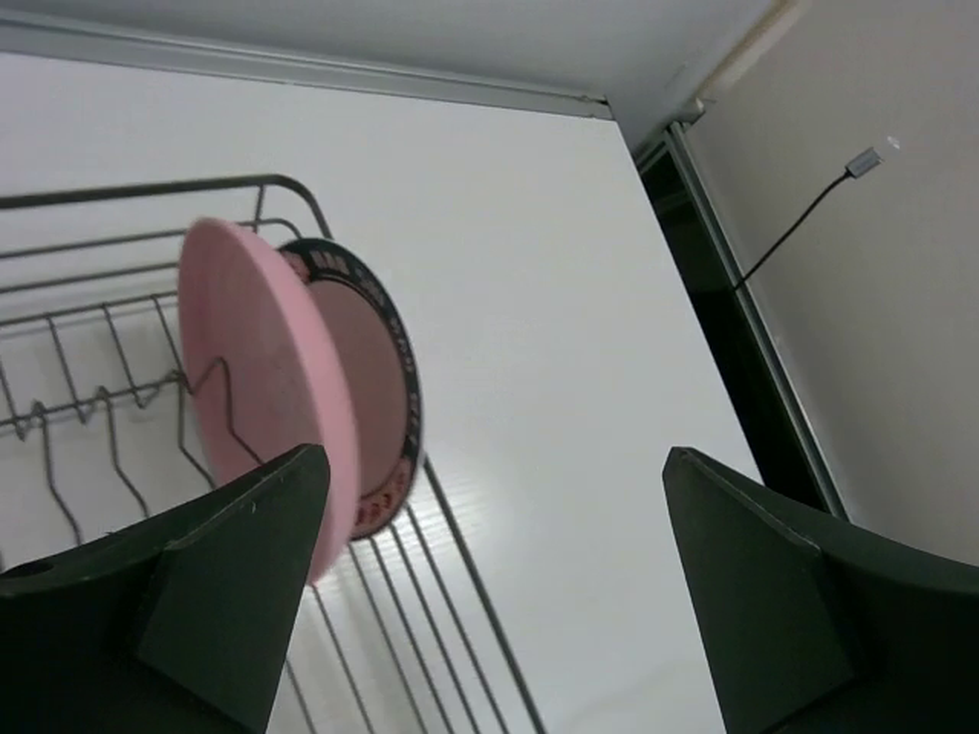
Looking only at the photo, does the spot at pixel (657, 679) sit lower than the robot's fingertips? yes
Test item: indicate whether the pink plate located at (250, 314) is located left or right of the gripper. left
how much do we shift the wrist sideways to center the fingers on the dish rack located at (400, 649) 0.066 meters to the left
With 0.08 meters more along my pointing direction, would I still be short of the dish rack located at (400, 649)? no
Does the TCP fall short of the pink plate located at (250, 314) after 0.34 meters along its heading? no
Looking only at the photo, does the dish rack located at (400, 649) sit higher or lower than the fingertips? lower
